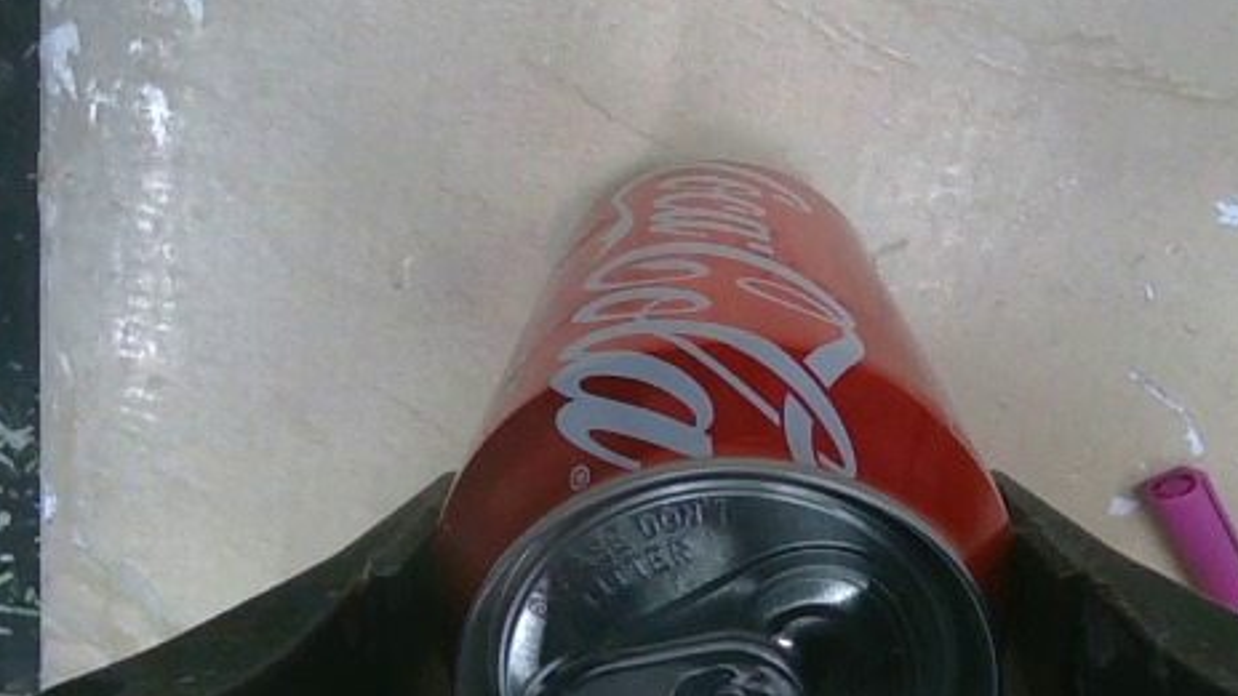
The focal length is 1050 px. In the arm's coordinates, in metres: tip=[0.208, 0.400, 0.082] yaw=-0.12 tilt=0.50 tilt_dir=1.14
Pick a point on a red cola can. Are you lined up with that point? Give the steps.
Red cola can: at (727, 524)
Where the gripper would land: (674, 321)
Error right in the image ≈ -0.008 m (as if seen from straight overhead; perspective puts the point's pixel right of the landing spot)
Error up in the image ≈ 0.025 m (as if seen from straight overhead; perspective puts the point's pixel below the landing spot)
Image right, in the arm's axes = (cos(yaw), sin(yaw)) = (cos(-0.12), sin(-0.12)) = (0.993, -0.120)
Image up, in the arm's axes = (-sin(yaw), cos(yaw)) = (0.120, 0.993)
Move = error right × image right + error up × image up = -0.008 × (0.993, -0.120) + 0.025 × (0.120, 0.993) = (-0.005, 0.026) m
Goal = tip + move = (0.208, 0.400) + (-0.005, 0.026) = (0.203, 0.426) m
Distance to move = √((-0.005)² + 0.026²) = 0.026 m
Lined up (within 0.02 m)? 0.026 ≥ 0.02, so no
